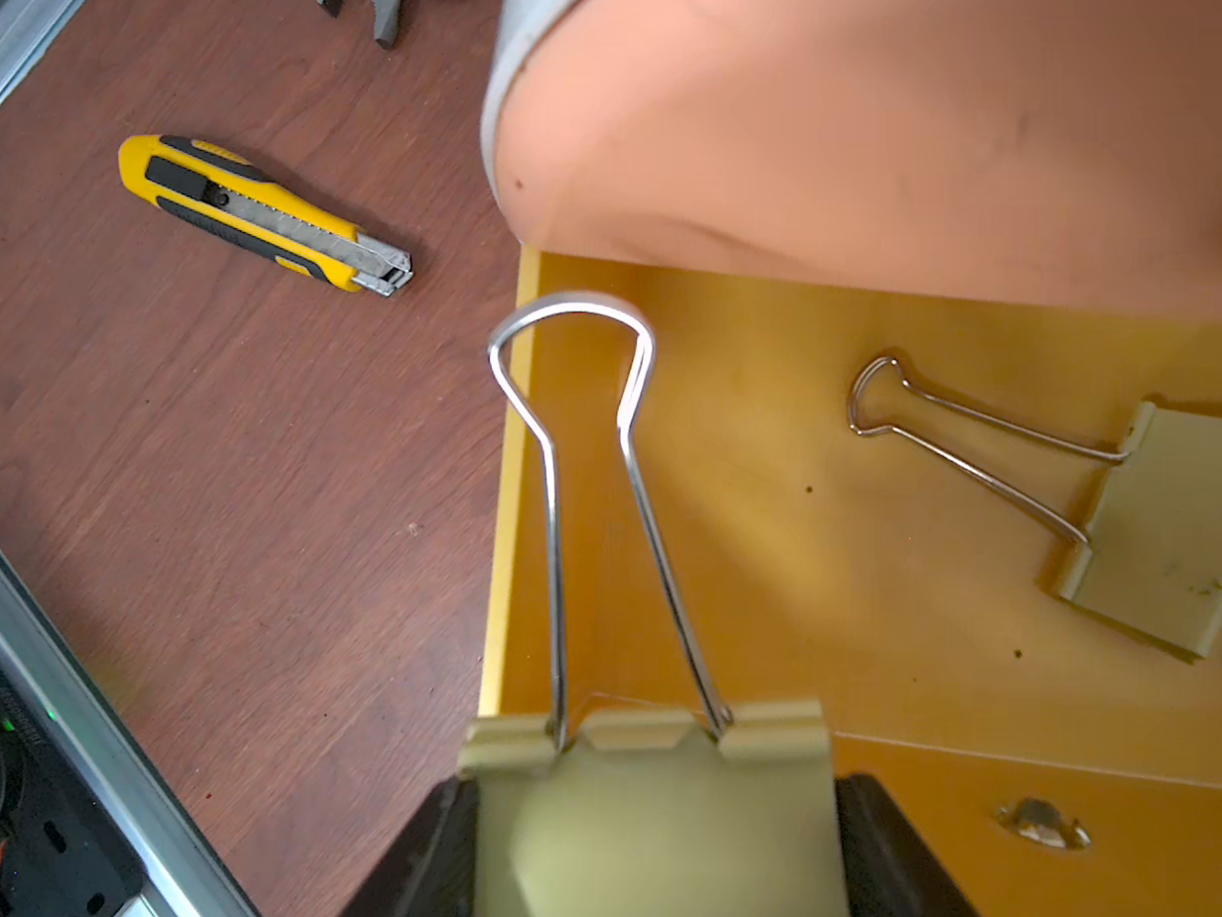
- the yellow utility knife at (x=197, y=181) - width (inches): 1.2
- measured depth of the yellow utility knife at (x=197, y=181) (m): 0.301
